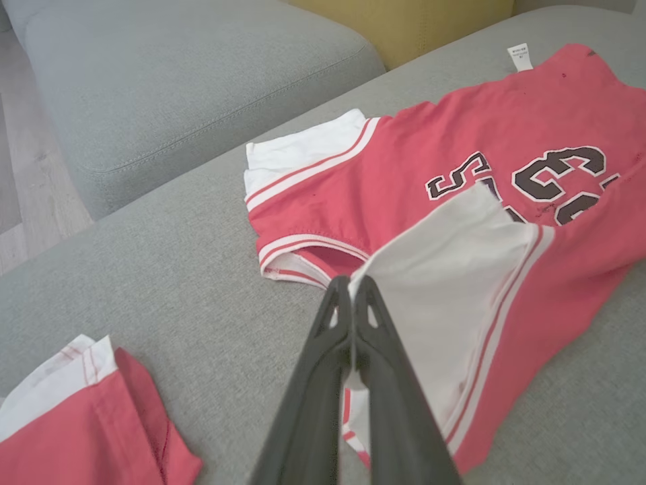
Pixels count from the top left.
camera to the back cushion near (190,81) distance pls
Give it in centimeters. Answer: I'd say 53.9 cm.
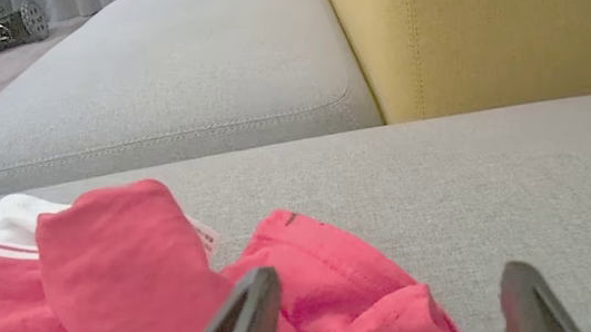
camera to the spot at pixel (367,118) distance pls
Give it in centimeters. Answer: I'd say 68.3 cm.
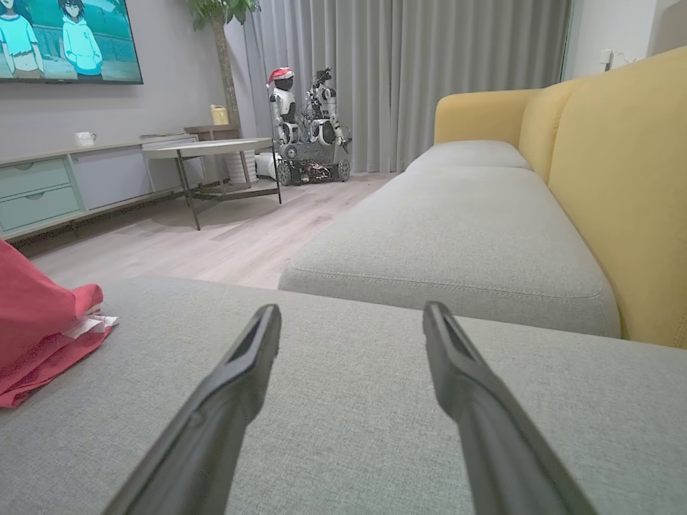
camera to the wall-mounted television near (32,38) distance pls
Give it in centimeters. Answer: I'd say 194.6 cm.
